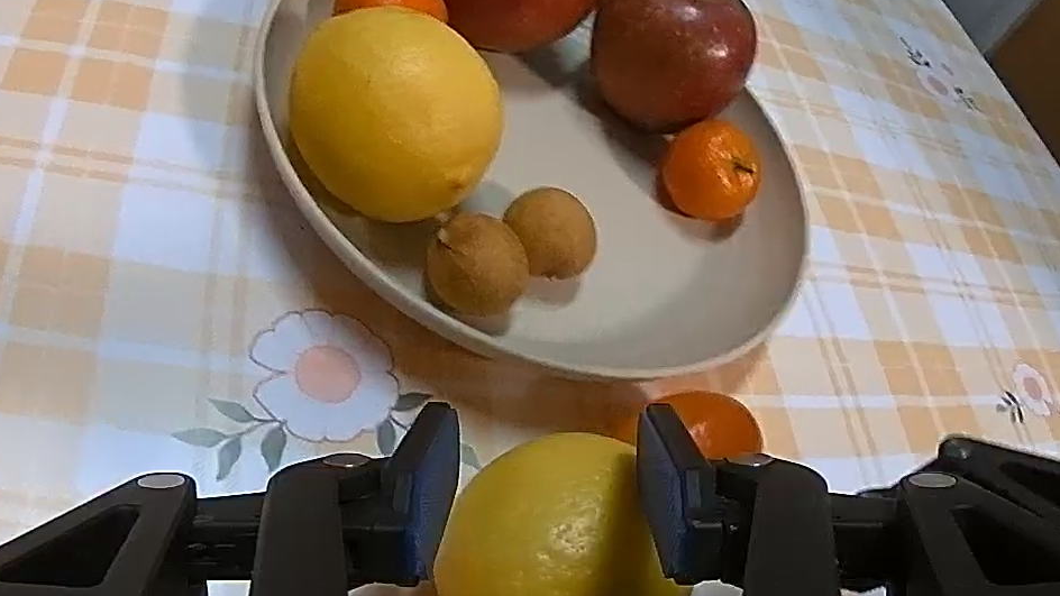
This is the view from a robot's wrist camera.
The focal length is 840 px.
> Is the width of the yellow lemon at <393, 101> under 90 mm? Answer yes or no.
yes
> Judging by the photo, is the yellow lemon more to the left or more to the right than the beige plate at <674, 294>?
left
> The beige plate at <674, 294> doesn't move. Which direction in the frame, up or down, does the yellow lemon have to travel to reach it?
down
